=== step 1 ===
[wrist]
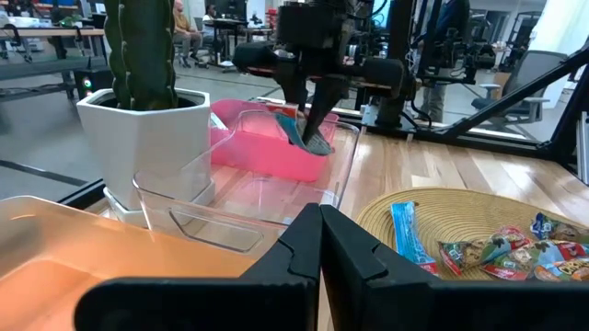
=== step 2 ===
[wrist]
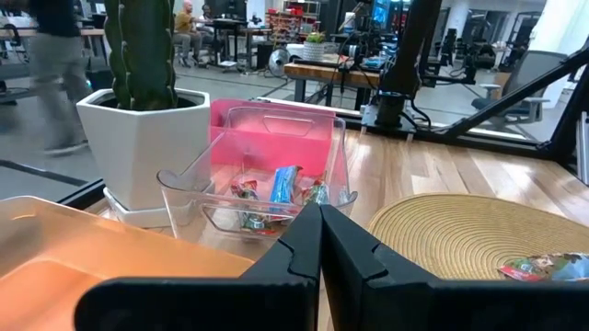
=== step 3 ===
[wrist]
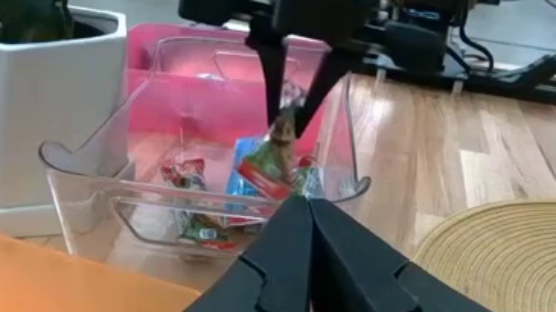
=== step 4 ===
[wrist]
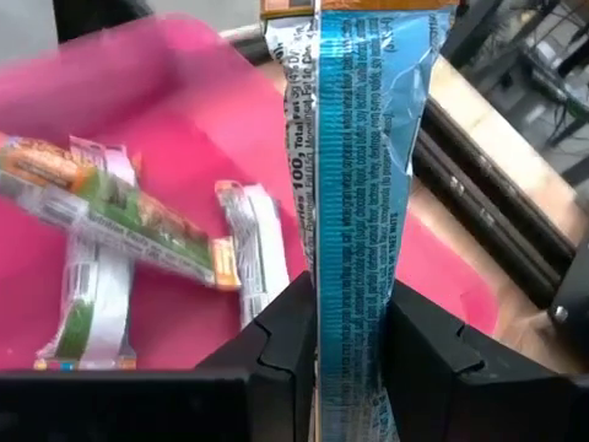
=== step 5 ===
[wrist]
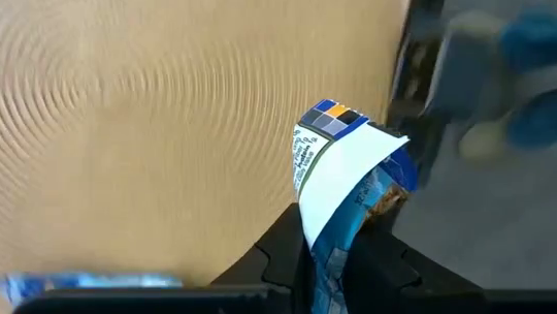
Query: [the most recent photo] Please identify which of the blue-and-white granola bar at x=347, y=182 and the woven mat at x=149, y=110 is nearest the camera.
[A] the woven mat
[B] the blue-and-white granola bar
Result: B
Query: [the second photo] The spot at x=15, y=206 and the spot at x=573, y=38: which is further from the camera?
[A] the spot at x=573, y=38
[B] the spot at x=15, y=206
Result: A
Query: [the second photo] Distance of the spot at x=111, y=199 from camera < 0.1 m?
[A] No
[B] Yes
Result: A
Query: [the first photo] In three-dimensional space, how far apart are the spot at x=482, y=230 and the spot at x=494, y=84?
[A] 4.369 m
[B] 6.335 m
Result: A
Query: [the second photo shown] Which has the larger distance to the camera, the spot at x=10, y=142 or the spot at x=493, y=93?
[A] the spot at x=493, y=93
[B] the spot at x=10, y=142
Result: A
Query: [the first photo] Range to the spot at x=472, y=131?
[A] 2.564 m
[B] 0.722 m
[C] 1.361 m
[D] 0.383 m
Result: B
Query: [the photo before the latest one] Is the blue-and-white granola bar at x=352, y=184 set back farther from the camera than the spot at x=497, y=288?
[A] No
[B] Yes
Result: A
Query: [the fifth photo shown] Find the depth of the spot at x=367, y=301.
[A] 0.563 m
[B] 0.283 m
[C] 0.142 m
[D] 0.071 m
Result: D
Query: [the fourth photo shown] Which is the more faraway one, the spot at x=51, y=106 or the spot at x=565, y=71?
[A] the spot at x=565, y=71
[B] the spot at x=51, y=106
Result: A
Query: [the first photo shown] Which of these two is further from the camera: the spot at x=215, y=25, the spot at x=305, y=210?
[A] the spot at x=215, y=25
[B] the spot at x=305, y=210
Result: A
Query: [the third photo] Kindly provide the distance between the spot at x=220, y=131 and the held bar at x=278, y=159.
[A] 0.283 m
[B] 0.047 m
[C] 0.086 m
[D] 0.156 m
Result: D
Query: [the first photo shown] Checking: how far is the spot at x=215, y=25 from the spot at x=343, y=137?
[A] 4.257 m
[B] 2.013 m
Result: A
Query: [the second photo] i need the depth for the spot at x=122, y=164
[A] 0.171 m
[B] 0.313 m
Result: B
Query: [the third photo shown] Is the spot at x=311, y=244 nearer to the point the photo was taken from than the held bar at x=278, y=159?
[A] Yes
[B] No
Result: A
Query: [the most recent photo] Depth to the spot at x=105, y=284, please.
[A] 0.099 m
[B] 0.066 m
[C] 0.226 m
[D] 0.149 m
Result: C
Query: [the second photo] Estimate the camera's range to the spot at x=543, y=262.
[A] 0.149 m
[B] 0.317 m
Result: B
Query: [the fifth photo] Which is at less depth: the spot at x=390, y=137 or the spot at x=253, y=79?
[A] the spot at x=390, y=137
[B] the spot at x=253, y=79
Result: A
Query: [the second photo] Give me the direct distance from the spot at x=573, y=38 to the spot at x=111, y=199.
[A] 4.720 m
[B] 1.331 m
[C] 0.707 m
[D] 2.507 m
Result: A
